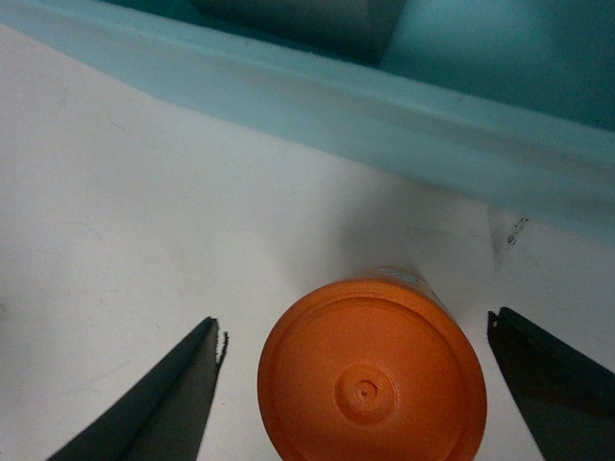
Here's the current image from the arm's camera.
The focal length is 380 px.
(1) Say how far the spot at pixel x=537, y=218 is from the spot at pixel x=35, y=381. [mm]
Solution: 240 mm
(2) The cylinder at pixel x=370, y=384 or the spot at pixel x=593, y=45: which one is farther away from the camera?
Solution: The spot at pixel x=593, y=45
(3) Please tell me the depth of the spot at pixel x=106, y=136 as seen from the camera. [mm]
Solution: 185 mm
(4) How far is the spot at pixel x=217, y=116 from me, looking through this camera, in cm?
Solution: 17.0 cm
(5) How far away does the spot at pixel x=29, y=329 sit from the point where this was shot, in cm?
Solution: 19.2 cm
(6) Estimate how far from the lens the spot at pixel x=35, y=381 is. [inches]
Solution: 7.5 in
